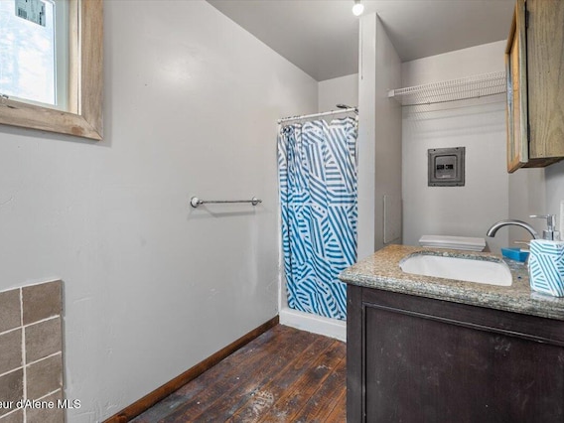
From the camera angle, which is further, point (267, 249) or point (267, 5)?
point (267, 249)

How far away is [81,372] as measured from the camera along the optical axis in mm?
1271

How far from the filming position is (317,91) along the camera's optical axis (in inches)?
119

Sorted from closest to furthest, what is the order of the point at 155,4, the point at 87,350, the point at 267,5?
the point at 87,350
the point at 155,4
the point at 267,5

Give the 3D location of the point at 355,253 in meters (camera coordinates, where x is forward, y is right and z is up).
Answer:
(2.18, 0.57, -0.32)

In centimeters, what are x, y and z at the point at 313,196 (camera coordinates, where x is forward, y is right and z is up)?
(232, 26, 12)

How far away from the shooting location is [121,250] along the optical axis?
1.41 metres

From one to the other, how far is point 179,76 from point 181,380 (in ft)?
5.63

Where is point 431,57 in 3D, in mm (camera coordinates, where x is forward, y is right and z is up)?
(2479, 1318, 1357)

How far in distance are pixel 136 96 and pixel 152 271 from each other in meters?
0.88

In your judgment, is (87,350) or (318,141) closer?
(87,350)

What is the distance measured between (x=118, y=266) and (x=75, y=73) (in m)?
0.84

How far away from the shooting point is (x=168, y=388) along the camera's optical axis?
1.61m

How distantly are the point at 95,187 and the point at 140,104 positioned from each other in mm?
468

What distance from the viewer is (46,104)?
1.18 meters

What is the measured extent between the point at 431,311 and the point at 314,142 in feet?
5.36

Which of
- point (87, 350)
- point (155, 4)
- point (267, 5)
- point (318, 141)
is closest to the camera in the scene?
point (87, 350)

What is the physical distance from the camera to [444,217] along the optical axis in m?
2.46

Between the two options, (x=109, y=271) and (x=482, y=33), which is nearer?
(x=109, y=271)

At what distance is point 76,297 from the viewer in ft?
4.14

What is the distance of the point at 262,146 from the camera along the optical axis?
229cm

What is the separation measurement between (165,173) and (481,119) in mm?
2428

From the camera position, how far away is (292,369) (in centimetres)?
182
